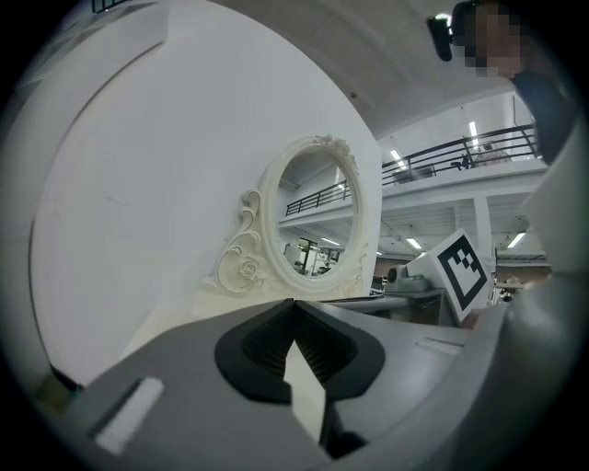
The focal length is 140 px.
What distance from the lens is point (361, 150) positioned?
809 mm

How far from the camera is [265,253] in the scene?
0.423 meters

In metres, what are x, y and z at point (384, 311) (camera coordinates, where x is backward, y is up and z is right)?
(-0.093, -0.063, 0.073)

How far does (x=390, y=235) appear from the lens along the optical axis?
424.6 centimetres

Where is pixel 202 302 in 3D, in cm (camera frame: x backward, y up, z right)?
(-32.9, -19.2, -25.8)

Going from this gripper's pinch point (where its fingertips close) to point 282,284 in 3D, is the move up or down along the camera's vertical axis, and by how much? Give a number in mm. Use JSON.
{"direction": "down", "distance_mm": 116}

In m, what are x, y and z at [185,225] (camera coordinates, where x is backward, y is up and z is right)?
(-0.343, 0.025, -0.317)

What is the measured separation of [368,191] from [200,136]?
0.913m

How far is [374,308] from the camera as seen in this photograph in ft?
0.309

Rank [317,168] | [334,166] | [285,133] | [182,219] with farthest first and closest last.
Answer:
[334,166] > [317,168] > [285,133] > [182,219]

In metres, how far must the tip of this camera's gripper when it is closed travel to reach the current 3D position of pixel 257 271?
0.320

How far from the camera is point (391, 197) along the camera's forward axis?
2795 mm

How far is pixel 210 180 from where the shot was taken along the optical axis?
38.0cm

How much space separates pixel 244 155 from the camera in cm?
43.3

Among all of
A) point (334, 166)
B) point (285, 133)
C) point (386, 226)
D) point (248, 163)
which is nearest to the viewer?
point (248, 163)

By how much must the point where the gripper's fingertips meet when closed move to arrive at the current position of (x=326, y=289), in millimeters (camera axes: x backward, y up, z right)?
(-419, -168, 121)

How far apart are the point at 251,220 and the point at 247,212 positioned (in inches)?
1.12

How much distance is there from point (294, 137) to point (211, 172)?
38.6 centimetres

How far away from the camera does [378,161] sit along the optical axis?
3.092 feet

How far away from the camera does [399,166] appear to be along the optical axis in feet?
9.387

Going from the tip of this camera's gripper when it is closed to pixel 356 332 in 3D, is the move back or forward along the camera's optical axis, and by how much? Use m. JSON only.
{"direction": "back", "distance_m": 0.050}

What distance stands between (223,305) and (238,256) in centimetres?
15.5

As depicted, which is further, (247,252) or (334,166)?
(334,166)

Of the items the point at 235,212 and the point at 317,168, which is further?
the point at 317,168

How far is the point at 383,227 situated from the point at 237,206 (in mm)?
4751

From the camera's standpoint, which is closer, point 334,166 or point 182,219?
point 182,219

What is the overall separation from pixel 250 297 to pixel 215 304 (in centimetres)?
10.6
